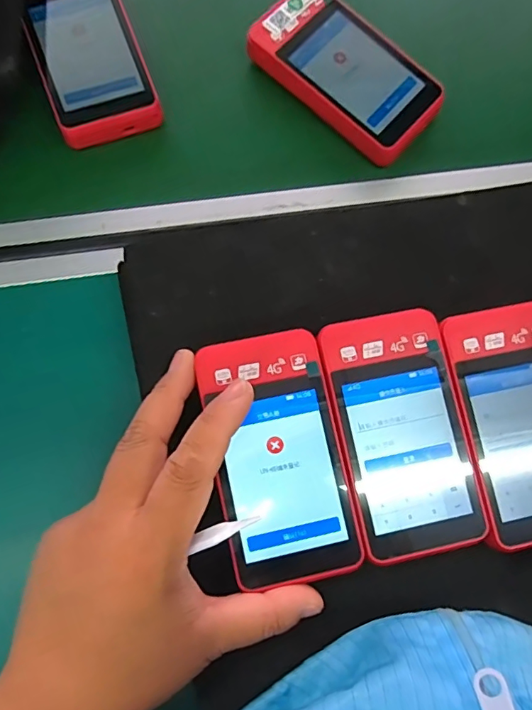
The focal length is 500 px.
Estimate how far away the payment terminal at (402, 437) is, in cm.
24.8
